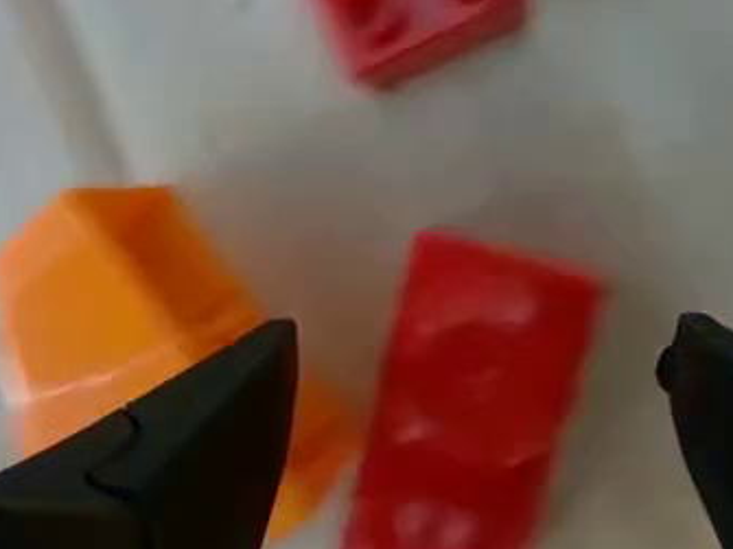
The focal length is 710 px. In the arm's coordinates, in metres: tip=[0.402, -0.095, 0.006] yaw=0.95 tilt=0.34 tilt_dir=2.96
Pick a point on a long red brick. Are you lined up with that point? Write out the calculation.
Long red brick: pixel (464, 423)
Going straight down, the gripper lands at: (480, 345)
Gap right in the picture ≈ -0.001 m
Gap up in the picture ≈ -0.007 m
Picture right, in the arm's axes = (cos(yaw), sin(yaw)) = (cos(0.95), sin(0.95)) = (0.582, 0.813)
Picture up, in the arm's axes = (-sin(yaw), cos(yaw)) = (-0.813, 0.582)
Move = gap right * picture right + gap up * picture up = -0.001 * (0.582, 0.813) + (-0.007) * (-0.813, 0.582) = (0.005, -0.005) m
New position = tip + move = (0.402, -0.095) + (0.005, -0.005) = (0.407, -0.100) m
Length of the move = sqrt(0.005^2 + (-0.005)^2) = 0.007 m
Lined up (within 0.02 m)? 0.007 < 0.02, so yes
